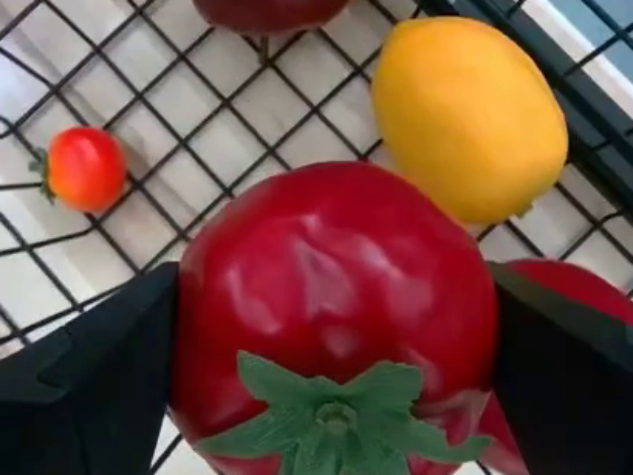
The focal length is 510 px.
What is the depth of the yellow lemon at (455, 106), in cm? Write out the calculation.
Physical size ≈ 7.3 cm
Endpoints: (384, 45), (549, 187)
Size in pixels = √((549 − 384)² + (187 − 45)²) = 218 px
Depth = focal length × physical size / size in pixels = 510 × 7.3 / 218 = 17.1 cm
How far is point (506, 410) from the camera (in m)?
0.10
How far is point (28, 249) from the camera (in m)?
0.18
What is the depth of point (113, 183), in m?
0.19
